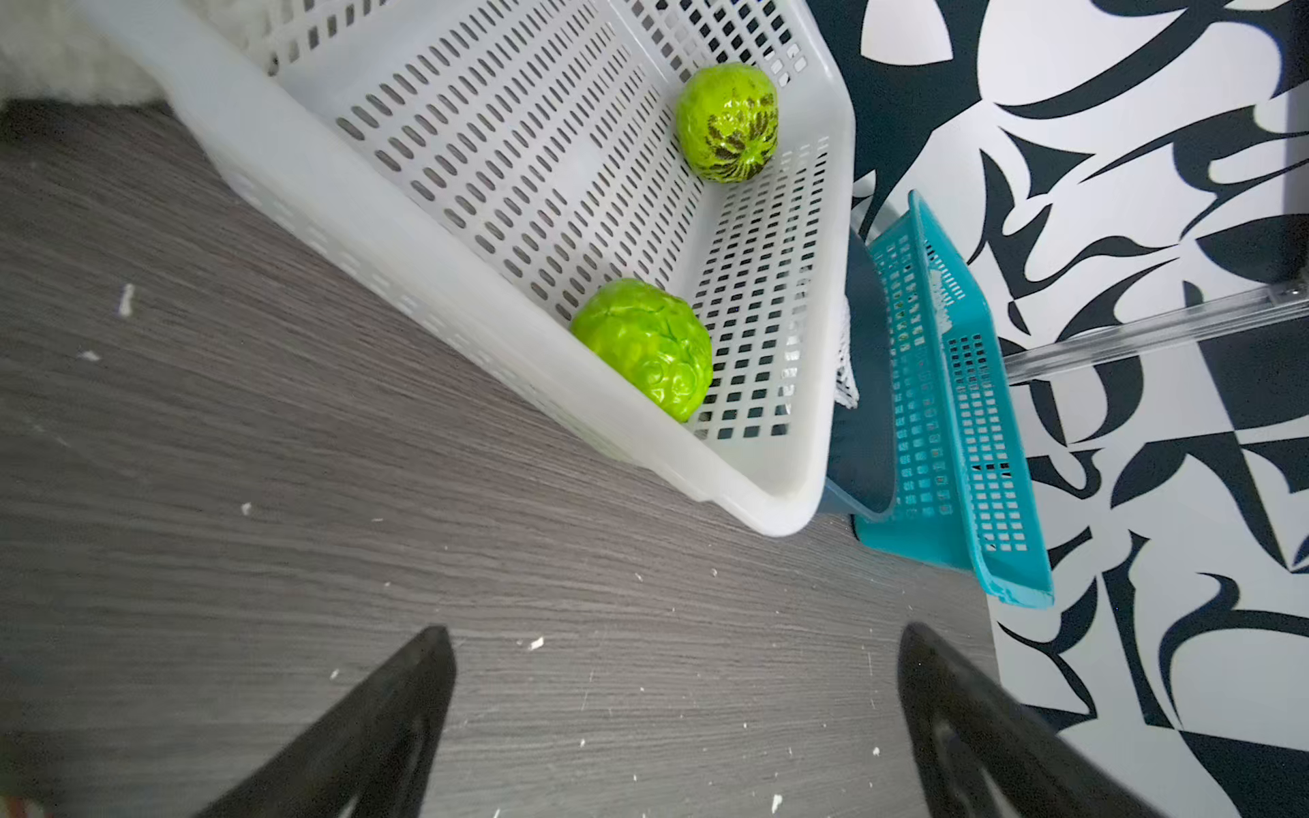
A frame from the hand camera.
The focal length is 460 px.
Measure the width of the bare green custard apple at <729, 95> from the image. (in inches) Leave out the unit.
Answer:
2.8
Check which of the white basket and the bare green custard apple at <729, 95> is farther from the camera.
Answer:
bare green custard apple
